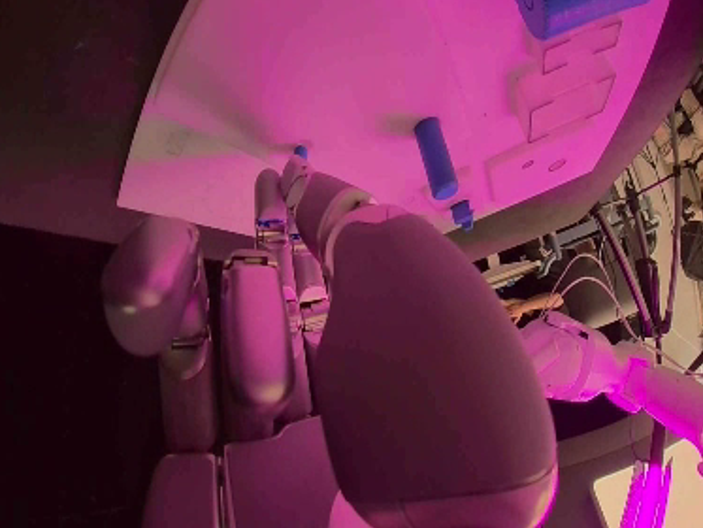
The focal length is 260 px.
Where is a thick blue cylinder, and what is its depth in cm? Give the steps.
Location: (440, 170)
Endpoints: (425, 118), (447, 196)
Size in pixels = sqrt((447 - 425)**2 + (196 - 118)**2) = 81 px
Real size ~ 4.0 cm
Distance from the camera = focal length * real size / size in pixels = 260 * 4.0 / 81 = 12.8 cm
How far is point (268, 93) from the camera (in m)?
0.108
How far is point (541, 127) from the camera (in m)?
0.137
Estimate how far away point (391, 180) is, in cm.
20.8
